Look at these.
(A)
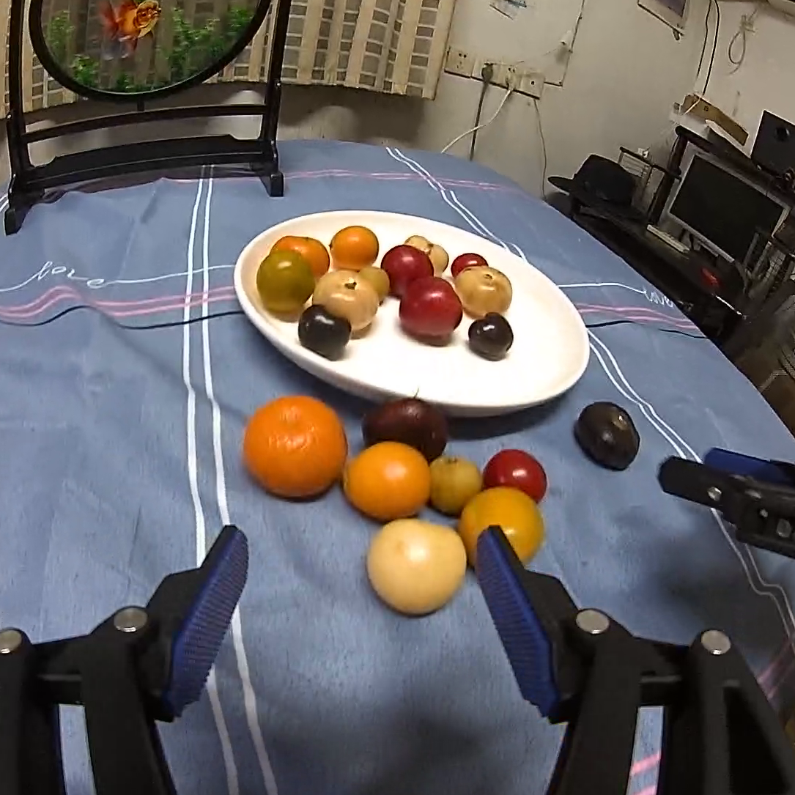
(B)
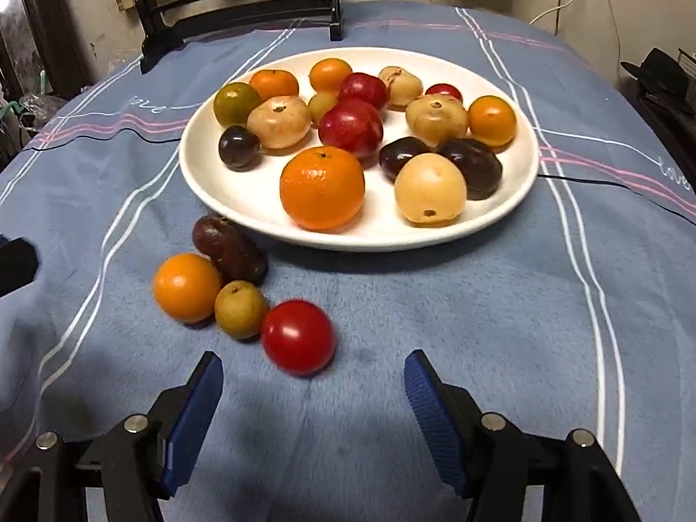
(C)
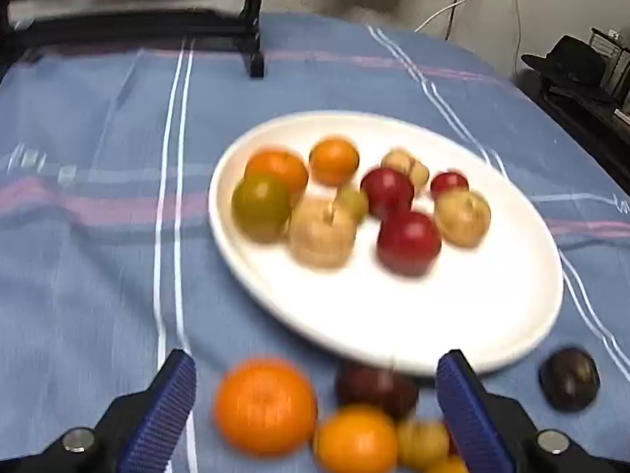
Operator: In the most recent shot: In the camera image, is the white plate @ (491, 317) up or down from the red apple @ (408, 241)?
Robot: down
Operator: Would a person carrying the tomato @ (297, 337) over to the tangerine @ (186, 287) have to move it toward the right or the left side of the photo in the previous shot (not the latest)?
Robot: left
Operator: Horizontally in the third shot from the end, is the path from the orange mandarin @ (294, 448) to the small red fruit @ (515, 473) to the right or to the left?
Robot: right
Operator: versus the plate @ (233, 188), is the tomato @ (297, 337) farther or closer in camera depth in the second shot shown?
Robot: closer
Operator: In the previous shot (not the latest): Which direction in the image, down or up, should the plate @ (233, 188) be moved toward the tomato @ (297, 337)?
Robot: down
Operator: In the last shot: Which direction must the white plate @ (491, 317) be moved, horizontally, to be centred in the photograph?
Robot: left
